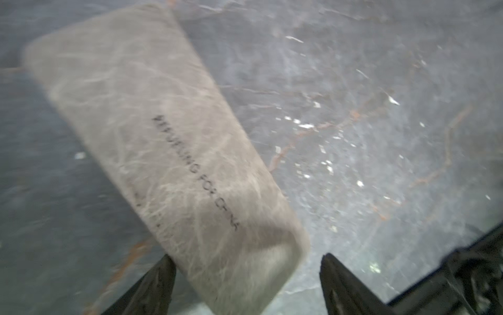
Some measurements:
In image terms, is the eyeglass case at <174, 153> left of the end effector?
Yes
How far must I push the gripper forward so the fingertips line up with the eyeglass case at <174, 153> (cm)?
2.5 cm along the approach axis.
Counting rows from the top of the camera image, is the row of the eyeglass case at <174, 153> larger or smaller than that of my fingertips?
The row number is smaller for the eyeglass case at <174, 153>.
